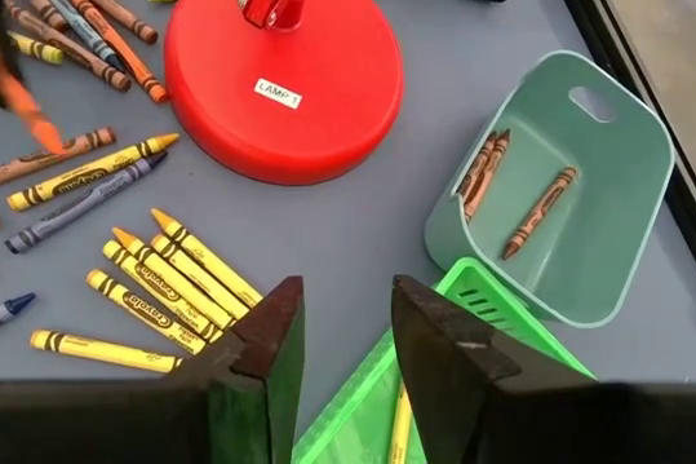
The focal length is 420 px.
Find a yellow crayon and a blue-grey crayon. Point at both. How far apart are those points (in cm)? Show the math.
Yellow crayon: pixel (91, 172), depth ≈ 22.4 cm
Blue-grey crayon: pixel (70, 212), depth ≈ 21.8 cm
Gap in the image plane ≈ 2.3 cm
Depth gap = 22.4 - 21.8 = 0.6 cm
Total distance = √(gap in the image plane² + depth gap²) = √(2.3² + 0.6²) = 2.4 cm
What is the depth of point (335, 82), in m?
0.248
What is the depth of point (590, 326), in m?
0.209
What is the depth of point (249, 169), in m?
0.239
